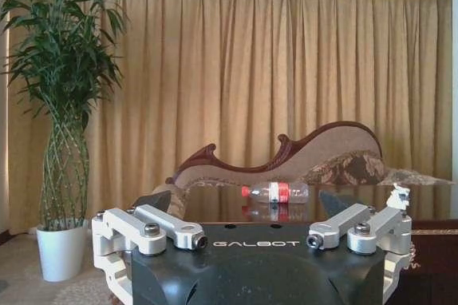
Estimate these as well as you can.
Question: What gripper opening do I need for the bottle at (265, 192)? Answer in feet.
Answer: around 0.2 ft

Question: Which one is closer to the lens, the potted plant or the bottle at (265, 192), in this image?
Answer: the bottle

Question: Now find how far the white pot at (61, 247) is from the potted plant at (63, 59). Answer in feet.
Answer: around 4.1 ft

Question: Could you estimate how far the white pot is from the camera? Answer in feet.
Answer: around 6.9 ft

